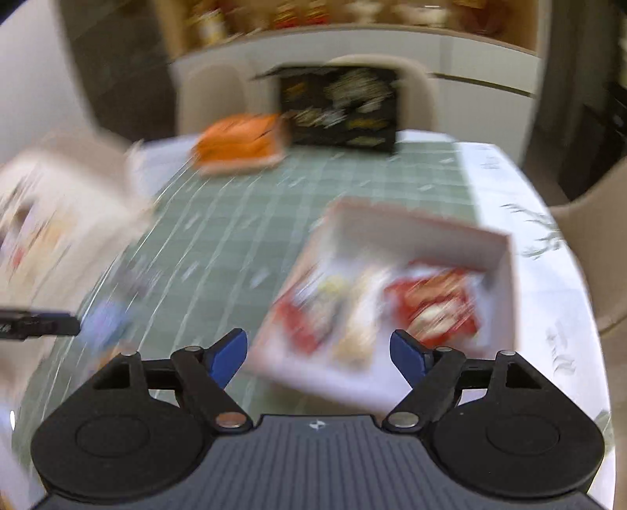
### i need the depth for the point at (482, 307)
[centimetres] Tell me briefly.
Around 25.6 cm.

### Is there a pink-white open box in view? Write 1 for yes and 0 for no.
1

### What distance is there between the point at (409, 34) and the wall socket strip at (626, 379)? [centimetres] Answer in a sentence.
I don't see any wall socket strip in this image.

